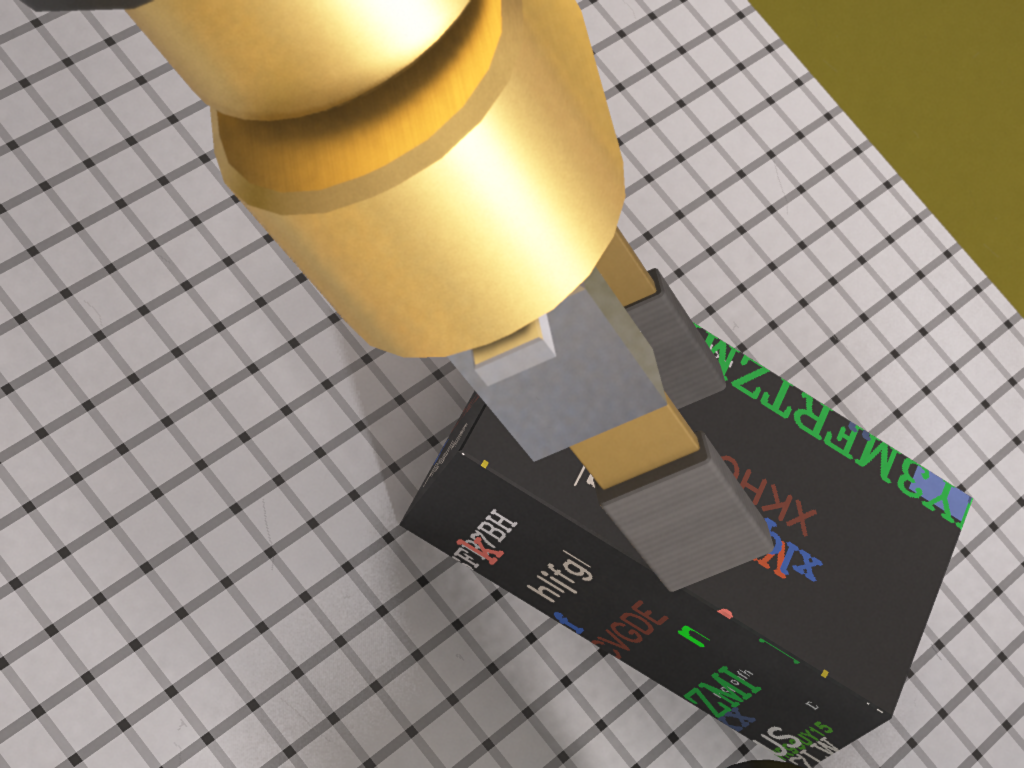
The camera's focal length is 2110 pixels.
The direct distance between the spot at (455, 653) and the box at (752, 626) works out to 100 millimeters.
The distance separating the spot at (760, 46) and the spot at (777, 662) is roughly 296 millimeters.
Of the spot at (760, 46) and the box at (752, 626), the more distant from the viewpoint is the spot at (760, 46).
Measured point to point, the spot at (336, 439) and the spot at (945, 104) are 1170 millimeters apart.
